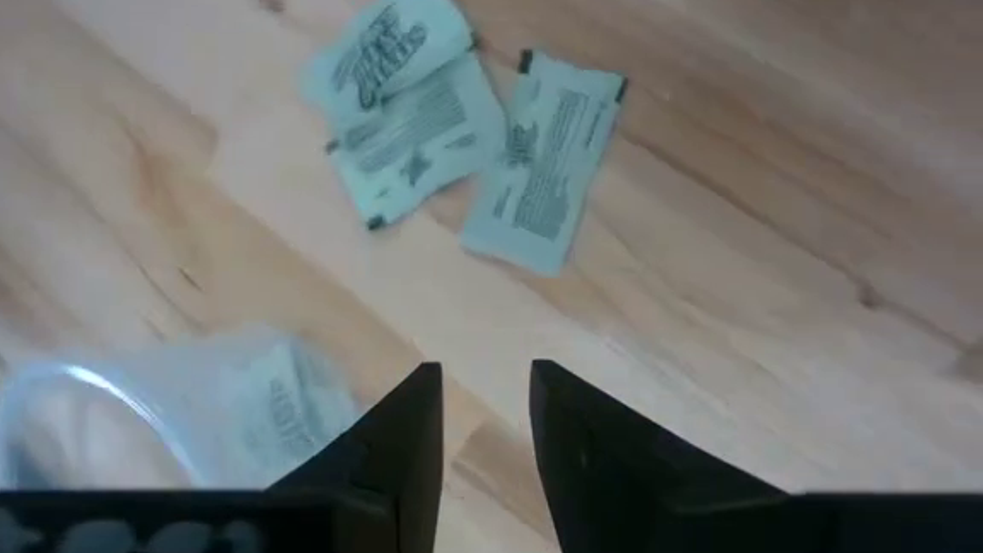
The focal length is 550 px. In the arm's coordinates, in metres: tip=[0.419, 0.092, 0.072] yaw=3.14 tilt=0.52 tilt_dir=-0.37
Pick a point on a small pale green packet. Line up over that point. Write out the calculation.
Small pale green packet: pixel (408, 34)
Where the gripper would land: (584, 318)
Offset right in the image ≈ -0.057 m
Offset up in the image ≈ 0.089 m
Image right, in the arm's axes = (cos(yaw), sin(yaw)) = (cos(3.14), sin(3.14)) = (-1.000, 0.002)
Image up, in the arm's axes = (-sin(yaw), cos(yaw)) = (-0.002, -1.000)
Move = offset right × image right + offset up × image up = -0.057 × (-1.000, 0.002) + 0.089 × (-0.002, -1.000) = (0.057, -0.089) m
Target = tip + move = (0.419, 0.092) + (0.057, -0.089) = (0.476, 0.003) m
Distance to move = √(0.057² + (-0.089)²) = 0.106 m
Lined up before the move (within 0.02 m)? 0.106 ≥ 0.02, so no
